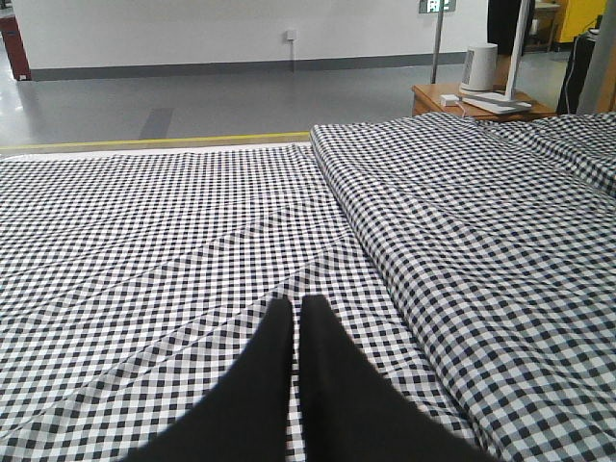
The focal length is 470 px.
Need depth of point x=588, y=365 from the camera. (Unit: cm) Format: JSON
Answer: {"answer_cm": 56.5}
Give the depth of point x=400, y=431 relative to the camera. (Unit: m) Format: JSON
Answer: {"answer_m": 0.063}
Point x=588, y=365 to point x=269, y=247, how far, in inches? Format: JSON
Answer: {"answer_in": 22.6}
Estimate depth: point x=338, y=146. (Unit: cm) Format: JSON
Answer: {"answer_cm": 127.1}
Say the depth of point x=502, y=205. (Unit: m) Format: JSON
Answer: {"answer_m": 0.919}
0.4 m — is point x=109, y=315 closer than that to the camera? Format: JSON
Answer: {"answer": false}
